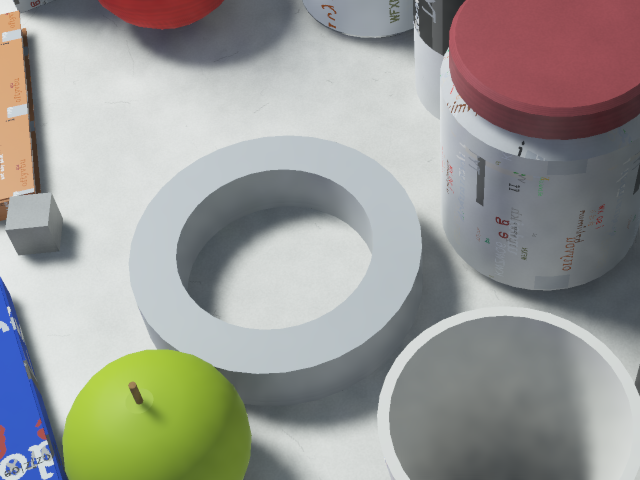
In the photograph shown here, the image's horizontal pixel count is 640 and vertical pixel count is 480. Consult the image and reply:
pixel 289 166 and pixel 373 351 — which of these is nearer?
pixel 373 351

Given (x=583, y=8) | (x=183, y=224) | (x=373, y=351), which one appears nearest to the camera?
(x=583, y=8)

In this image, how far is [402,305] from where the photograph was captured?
1.336ft

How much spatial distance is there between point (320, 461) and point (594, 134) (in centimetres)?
14.8

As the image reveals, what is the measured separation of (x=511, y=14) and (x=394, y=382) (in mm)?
151

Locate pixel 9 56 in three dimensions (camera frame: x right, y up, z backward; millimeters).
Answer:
(-145, 86, -523)

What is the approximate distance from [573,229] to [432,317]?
6.7 centimetres

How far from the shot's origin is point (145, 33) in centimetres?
54.2

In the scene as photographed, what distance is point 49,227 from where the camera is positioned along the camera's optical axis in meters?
0.45

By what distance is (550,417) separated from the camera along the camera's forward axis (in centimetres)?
32.8

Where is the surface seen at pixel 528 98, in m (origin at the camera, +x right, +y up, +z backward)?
(0.067, 0.045, -0.357)

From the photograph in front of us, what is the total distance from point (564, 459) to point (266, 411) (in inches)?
4.74

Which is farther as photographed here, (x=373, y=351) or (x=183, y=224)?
(x=183, y=224)

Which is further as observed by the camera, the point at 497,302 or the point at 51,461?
the point at 497,302

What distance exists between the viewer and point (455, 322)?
0.30 m

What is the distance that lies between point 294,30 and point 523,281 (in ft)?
0.60

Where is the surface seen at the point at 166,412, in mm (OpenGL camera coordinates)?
(-48, -54, -351)

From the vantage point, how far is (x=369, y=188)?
17.33 inches

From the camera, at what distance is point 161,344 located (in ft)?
1.36

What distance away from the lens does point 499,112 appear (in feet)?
1.19

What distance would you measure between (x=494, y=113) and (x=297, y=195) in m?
0.12

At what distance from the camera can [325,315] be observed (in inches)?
16.00

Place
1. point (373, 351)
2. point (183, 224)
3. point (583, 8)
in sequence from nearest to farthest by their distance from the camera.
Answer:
point (583, 8)
point (373, 351)
point (183, 224)
